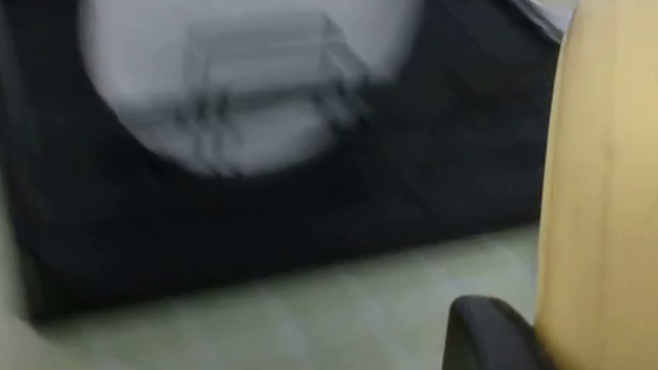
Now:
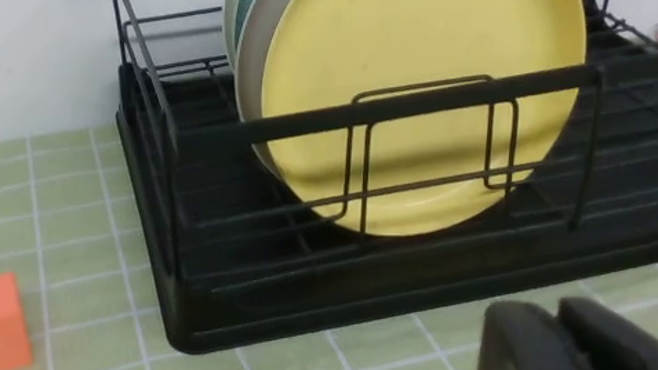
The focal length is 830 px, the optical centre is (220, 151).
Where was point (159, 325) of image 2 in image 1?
[15, 295]
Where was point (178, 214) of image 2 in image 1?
[38, 196]
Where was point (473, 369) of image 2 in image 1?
[324, 354]
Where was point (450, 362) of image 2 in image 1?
[302, 346]
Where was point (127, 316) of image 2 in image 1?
out of view
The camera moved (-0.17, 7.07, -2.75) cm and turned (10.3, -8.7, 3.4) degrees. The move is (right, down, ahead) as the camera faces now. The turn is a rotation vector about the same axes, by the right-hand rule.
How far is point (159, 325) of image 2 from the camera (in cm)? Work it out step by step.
In image 1: (15, 295)
Lens distortion: small
With the camera's turn undone = (15, 295) rotated by (-10.3, 8.7, -3.4) degrees = (152, 458)
Disparity in y = 458 - 325 = 133 px
Pixels from centre = 458 - 151 = 307 px
Depth = (focal length * move down - pixels from centre * move ahead) / disparity = (830 * 7.07 - 307 * (-2.75)) / 133 = (5868.1 - (-844.25)) / 133 = 6712.35 / 133 = 50.5 cm
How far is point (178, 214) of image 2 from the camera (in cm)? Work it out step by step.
In image 1: (38, 196)
Lens distortion: small
With the camera's turn undone = (38, 196) rotated by (-10.3, 8.7, -3.4) degrees = (171, 354)
Disparity in y = 354 - 214 = 140 px
Pixels from centre = 354 - 151 = 203 px
Depth = (focal length * move down - pixels from centre * move ahead) / disparity = (830 * 7.07 - 203 * (-2.75)) / 140 = (5868.1 - (-558.25)) / 140 = 6426.35 / 140 = 45.9 cm
